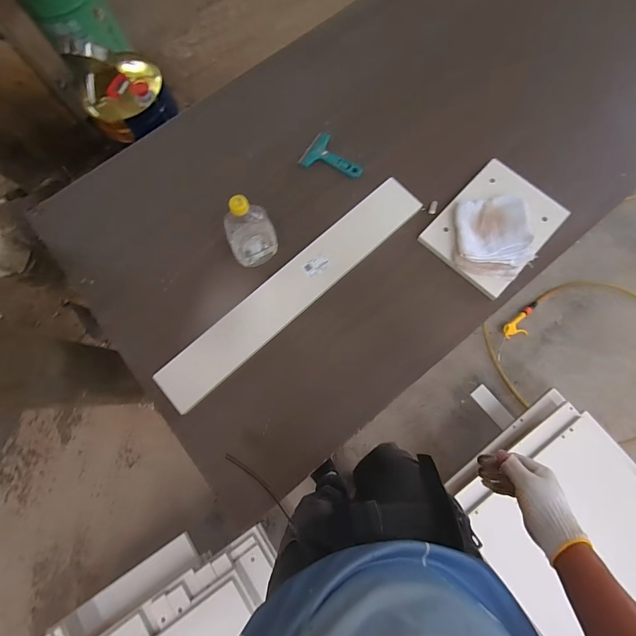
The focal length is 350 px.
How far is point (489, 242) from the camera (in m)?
0.723
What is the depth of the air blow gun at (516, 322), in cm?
135.6
